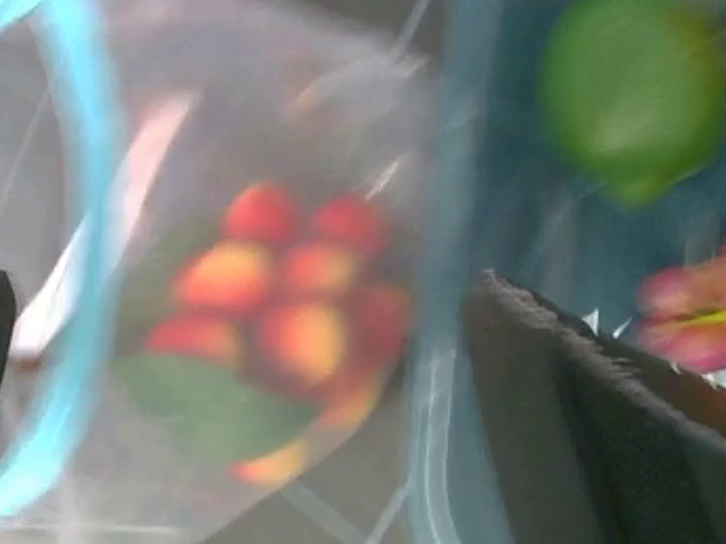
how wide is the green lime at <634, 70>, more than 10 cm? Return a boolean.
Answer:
False
